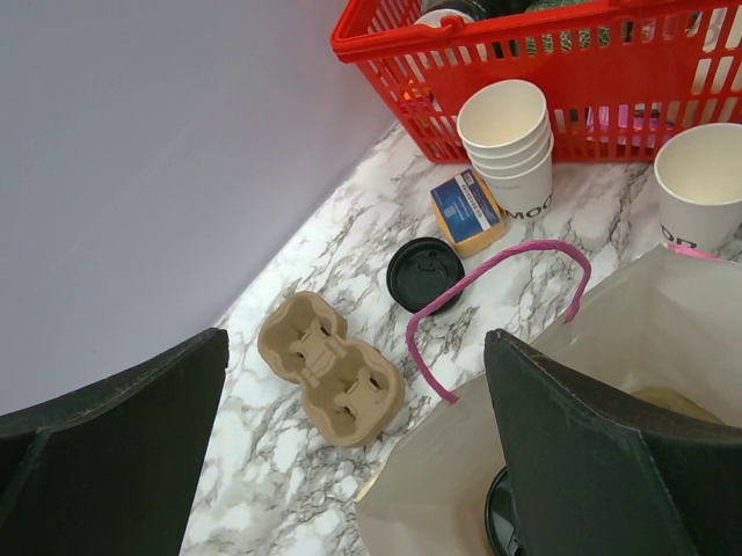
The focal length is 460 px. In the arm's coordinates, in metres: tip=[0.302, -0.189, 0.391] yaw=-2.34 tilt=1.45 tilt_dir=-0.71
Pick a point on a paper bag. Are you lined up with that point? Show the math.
Paper bag: pixel (661, 323)
Where the gripper would land if lowered vertically: (488, 456)
Error right in the picture ≈ 0.123 m
Error up in the picture ≈ 0.071 m
Picture right, in the arm's axes = (cos(yaw), sin(yaw)) = (cos(-2.34), sin(-2.34)) = (-0.696, -0.718)
Picture up, in the arm's axes = (-sin(yaw), cos(yaw)) = (0.718, -0.696)
Move = error right * picture right + error up * picture up = 0.123 * (-0.696, -0.718) + 0.071 * (0.718, -0.696) = (-0.035, -0.138) m
Target = tip + move = (0.302, -0.189) + (-0.035, -0.138) = (0.267, -0.327) m
Length of the move = sqrt((-0.035)^2 + (-0.138)^2) = 0.142 m
Lined up (within 0.02 m)? 0.142 >= 0.02, so no
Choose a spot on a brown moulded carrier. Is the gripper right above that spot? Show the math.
Brown moulded carrier: pixel (351, 387)
Where the gripper would land if lowered vertically: (488, 456)
Error right in the picture ≈ -0.180 m
Error up in the picture ≈ 0.122 m
Picture right, in the arm's axes = (cos(yaw), sin(yaw)) = (cos(-2.34), sin(-2.34)) = (-0.696, -0.718)
Picture up, in the arm's axes = (-sin(yaw), cos(yaw)) = (0.718, -0.696)
Move = error right * picture right + error up * picture up = -0.180 * (-0.696, -0.718) + 0.122 * (0.718, -0.696) = (0.213, 0.044) m
Target = tip + move = (0.302, -0.189) + (0.213, 0.044) = (0.515, -0.145) m
Length of the move = sqrt(0.213^2 + 0.044^2) = 0.217 m
Lined up (within 0.02 m)? 0.217 >= 0.02, so no
